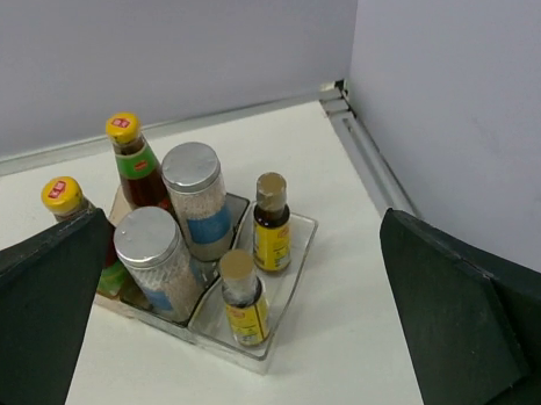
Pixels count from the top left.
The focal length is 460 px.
**Question:** I need to know which of the tray at pixel <204, 330> and the silver-lidded white jar at pixel <148, 239> is farther from the camera.
**Answer:** tray

**Question:** Quick check: how far is the yellow cap at pixel <122, 127> from the silver-lidded white jar at pixel <148, 239> in m? Digits only.
**Answer:** 0.11

**Question:** Can you tell whether the silver-lidded white jar at pixel <148, 239> is broader than 0.03m?
**Answer:** yes

**Question:** Width of the yellow cap at pixel <122, 127> please. Use m. Digits only.
**Answer:** 0.03

